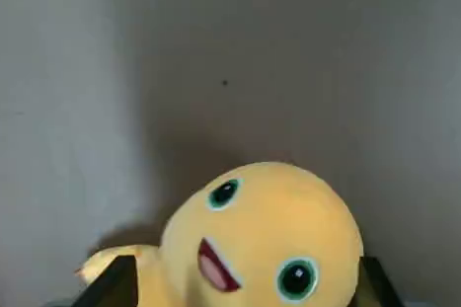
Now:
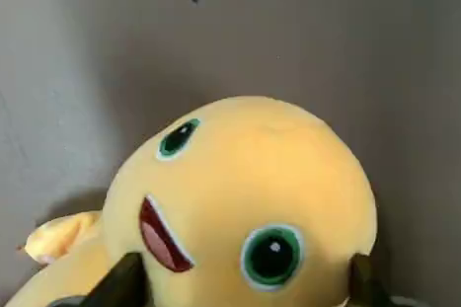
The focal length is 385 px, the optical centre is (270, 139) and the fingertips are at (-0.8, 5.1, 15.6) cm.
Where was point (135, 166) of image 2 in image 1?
[189, 213]
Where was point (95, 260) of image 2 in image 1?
[150, 282]
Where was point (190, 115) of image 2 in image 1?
[228, 175]
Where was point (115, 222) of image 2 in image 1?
[175, 255]
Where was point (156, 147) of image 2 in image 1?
[206, 199]
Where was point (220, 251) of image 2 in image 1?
[260, 277]
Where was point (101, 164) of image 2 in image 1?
[145, 203]
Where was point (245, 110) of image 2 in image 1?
[274, 174]
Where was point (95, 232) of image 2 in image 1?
[145, 260]
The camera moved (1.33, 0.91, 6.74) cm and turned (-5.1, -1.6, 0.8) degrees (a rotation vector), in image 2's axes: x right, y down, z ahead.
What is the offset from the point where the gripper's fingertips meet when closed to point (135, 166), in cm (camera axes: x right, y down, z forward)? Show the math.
In image 1: (189, 213)
Lens distortion: small
With the camera's turn undone = (189, 213) rotated by (5.1, 1.6, -0.8) degrees = (202, 179)
Disparity in x = 202 - 135 = 67 px
Pixels from centre = 202 - 270 = -68 px
Depth = (focal length * move right - pixels from centre * move ahead) / disparity = (385 * 1.33 - (-68) * 6.74) / 67 = (512.05 - (-458.32)) / 67 = 970.37 / 67 = 14.5 cm
Right of the camera = (x - centre x) * depth / focal length = (135 - 270) * 14.5 / 385 = -5.1 cm
Down from the camera = (y - centre y) * depth / focal length = (166 - 139) * 14.5 / 385 = 1.0 cm
From the fingertips = (right, down, depth) - fingertips = (-5.1, 1.0, 14.5) - (-0.8, 5.1, 15.6) = (-4.3, -4.1, -1.1) cm
Is that point where the fingertips would close? no
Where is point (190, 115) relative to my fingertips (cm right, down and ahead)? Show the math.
In image 1: (228, 175)
Lens distortion: small
With the camera's turn undone = (228, 175) rotated by (5.1, 1.6, -0.8) degrees = (239, 141)
Disparity in x = 239 - 190 = 49 px
Pixels from centre = 239 - 270 = -31 px
Depth = (focal length * move right - pixels from centre * move ahead) / disparity = (385 * 1.33 - (-31) * 6.74) / 49 = (512.05 - (-208.94)) / 49 = 720.99 / 49 = 14.7 cm
Right of the camera = (x - centre x) * depth / focal length = (190 - 270) * 14.7 / 385 = -3.1 cm
Down from the camera = (y - centre y) * depth / focal length = (115 - 139) * 14.7 / 385 = -0.9 cm
From the fingertips = (right, down, depth) - fingertips = (-3.1, -0.9, 14.7) - (-0.8, 5.1, 15.6) = (-2.3, -6.0, -0.9) cm
Is that point where the fingertips would close? no
